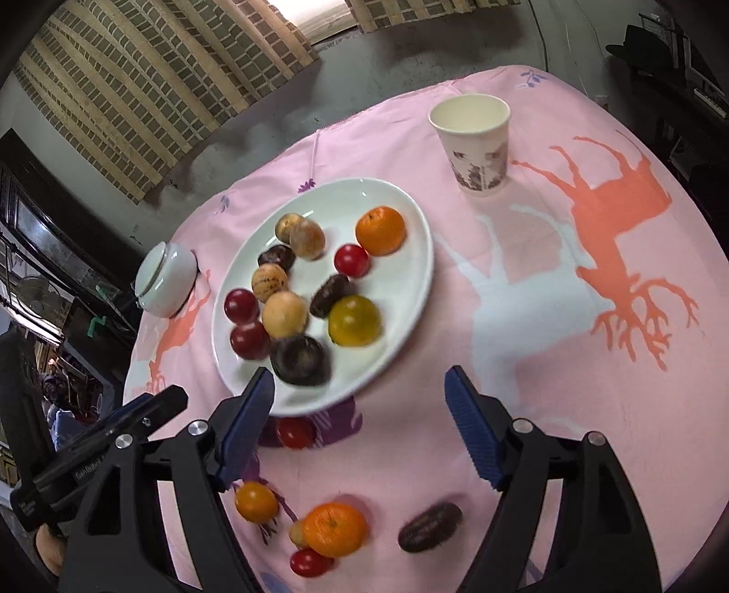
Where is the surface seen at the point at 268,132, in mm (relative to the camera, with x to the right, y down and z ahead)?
(-324, -577, 821)

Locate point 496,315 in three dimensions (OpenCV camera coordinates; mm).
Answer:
(100, 13, 191)

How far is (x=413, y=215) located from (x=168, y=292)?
0.40 metres

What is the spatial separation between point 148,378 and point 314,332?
0.38 meters

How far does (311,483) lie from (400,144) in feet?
1.28

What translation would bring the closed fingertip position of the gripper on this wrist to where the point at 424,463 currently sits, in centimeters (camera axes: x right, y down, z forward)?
(4.4, 8.0, 4.1)

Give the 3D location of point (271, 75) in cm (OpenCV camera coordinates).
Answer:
(-24.6, -61.0, 56.2)

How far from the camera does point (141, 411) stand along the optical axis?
0.12 m

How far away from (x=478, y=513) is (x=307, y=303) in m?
0.24

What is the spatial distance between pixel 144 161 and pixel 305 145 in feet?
2.48

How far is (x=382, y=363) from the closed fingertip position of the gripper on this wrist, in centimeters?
5.4

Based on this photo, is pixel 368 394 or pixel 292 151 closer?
pixel 368 394

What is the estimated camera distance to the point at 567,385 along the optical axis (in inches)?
5.63

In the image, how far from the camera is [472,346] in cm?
19.1

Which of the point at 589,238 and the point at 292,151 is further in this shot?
the point at 292,151

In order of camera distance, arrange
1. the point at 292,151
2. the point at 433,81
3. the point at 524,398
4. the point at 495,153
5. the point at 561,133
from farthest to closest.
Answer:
the point at 433,81, the point at 292,151, the point at 561,133, the point at 495,153, the point at 524,398

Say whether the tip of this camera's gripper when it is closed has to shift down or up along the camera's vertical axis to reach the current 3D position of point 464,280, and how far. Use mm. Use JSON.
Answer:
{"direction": "up", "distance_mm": 51}

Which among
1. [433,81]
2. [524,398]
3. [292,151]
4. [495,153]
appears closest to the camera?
[524,398]

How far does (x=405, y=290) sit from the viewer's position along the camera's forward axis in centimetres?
23.0

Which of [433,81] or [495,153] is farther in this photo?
[433,81]

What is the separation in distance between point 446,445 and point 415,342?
0.08 m

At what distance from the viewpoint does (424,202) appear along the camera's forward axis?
0.886ft

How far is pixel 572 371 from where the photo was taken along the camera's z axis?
0.14m

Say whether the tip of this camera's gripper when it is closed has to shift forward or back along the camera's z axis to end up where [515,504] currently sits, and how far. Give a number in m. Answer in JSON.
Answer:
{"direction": "back", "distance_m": 0.086}

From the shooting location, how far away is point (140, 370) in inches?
15.69

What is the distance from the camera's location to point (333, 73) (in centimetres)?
66.5

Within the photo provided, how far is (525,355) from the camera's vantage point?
0.552 ft
